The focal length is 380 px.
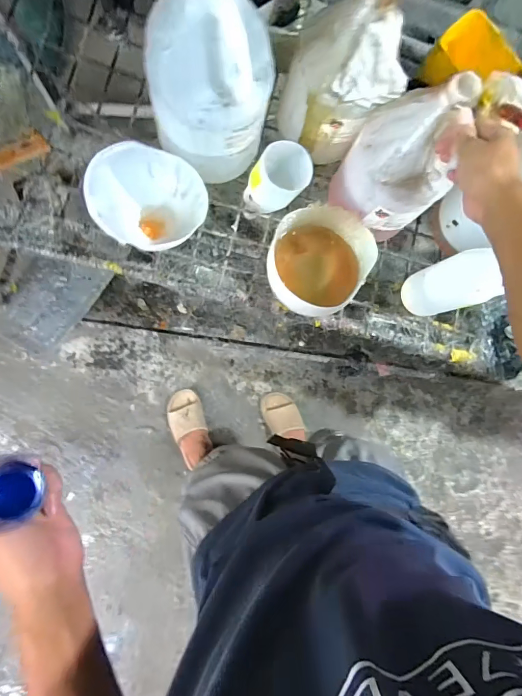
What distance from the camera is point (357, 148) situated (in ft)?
1.810

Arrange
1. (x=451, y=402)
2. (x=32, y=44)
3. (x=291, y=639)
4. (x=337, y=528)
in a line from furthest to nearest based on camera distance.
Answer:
(x=451, y=402) → (x=32, y=44) → (x=337, y=528) → (x=291, y=639)

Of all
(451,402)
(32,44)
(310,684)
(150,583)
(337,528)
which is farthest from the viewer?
(451,402)

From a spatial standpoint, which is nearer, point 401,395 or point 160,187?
point 160,187

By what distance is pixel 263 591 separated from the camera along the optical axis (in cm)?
32.0

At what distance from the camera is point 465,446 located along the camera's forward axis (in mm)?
1503

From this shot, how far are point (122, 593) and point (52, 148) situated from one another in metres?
1.382

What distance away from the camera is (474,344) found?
71.8cm

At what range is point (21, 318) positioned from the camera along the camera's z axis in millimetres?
1163

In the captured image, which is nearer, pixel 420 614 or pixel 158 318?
pixel 420 614

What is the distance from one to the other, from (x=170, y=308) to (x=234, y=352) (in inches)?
11.63

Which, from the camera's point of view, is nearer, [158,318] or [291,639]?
[291,639]

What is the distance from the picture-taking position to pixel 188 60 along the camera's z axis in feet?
1.512

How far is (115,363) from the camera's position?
4.560 feet

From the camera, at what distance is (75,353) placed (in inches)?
54.26

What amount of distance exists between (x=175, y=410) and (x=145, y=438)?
0.161 m

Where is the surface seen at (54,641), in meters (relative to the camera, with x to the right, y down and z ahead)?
(-0.165, 0.235, 0.303)

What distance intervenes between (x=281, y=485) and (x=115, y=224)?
454 mm

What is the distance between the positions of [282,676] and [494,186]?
1.533 ft

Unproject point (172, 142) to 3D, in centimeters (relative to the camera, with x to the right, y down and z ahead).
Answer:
(-13.2, -30.8, 56.6)

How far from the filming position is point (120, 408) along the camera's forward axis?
1368 mm

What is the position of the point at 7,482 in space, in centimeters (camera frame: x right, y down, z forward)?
(-20.3, 10.8, 30.3)

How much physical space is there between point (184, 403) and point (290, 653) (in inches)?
44.89
